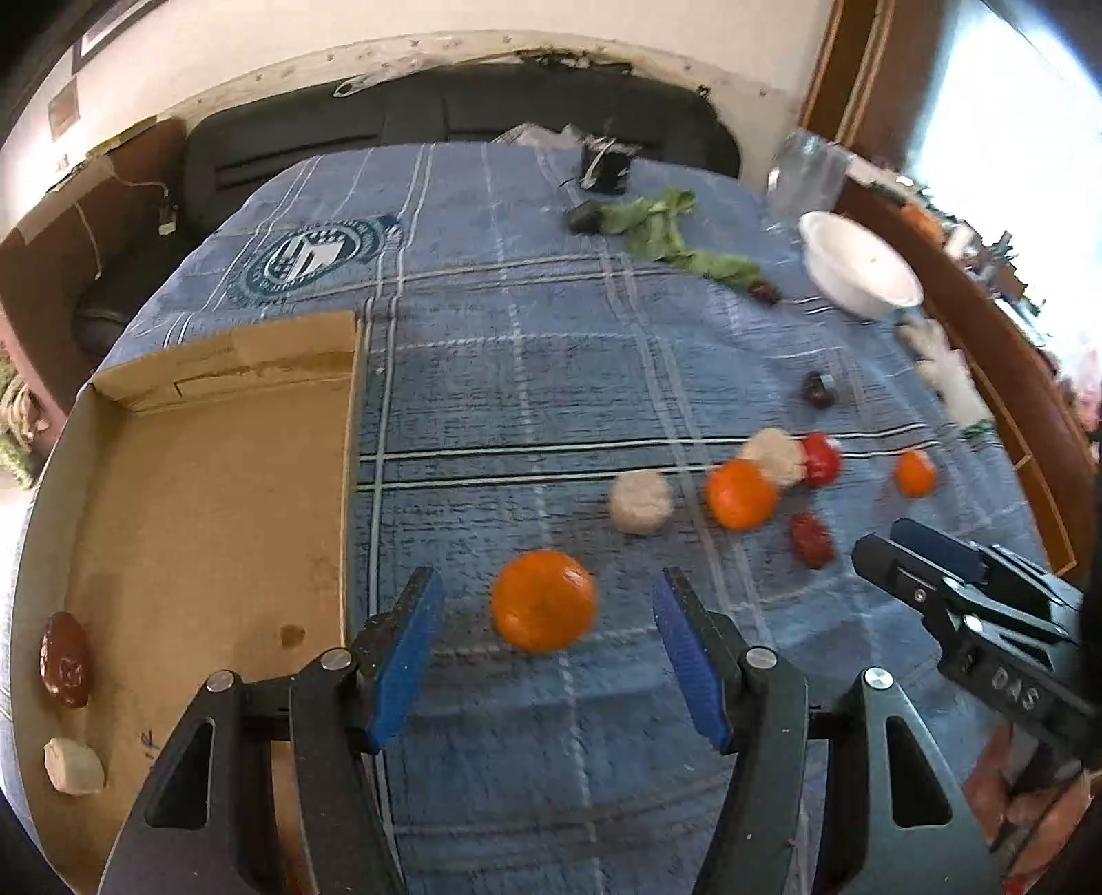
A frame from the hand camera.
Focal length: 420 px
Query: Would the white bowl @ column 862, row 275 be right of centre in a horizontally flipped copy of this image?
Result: no
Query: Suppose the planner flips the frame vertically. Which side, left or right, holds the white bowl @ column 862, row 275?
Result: right
